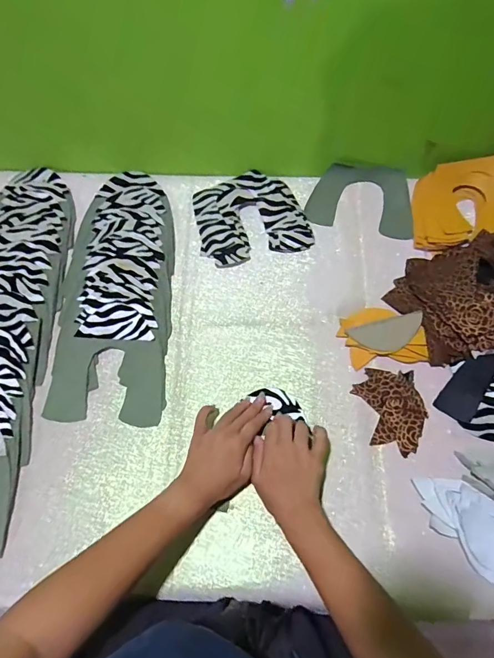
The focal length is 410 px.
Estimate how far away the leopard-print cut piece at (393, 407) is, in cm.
53.1
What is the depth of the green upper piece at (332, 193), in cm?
65.9
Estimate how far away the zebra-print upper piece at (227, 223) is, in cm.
64.1
